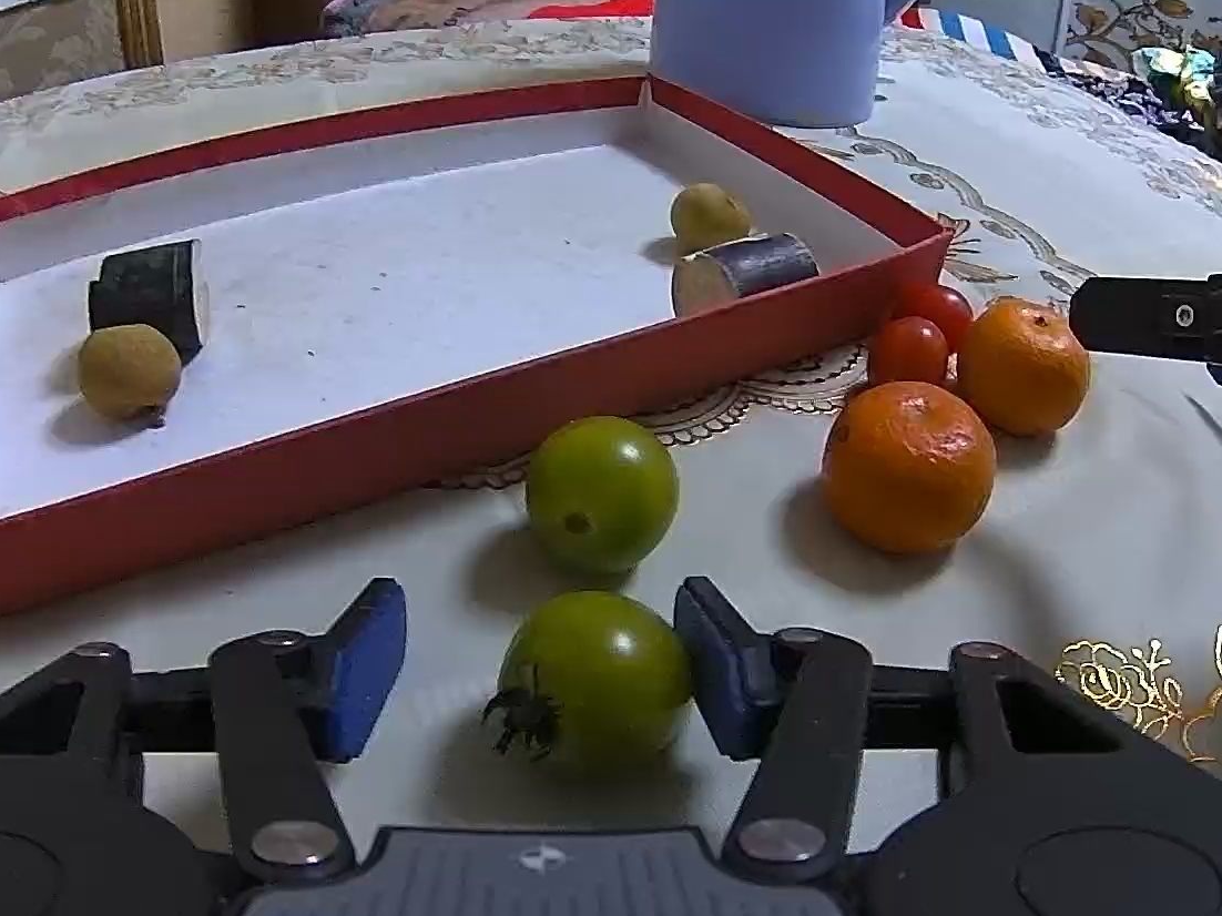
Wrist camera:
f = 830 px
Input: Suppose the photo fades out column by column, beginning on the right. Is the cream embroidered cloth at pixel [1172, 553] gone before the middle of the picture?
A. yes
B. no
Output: A
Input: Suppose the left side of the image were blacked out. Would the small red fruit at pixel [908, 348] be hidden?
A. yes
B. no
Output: B
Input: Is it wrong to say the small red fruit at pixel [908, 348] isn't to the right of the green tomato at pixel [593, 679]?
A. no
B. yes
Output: B
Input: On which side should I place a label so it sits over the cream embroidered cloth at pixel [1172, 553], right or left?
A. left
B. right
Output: B
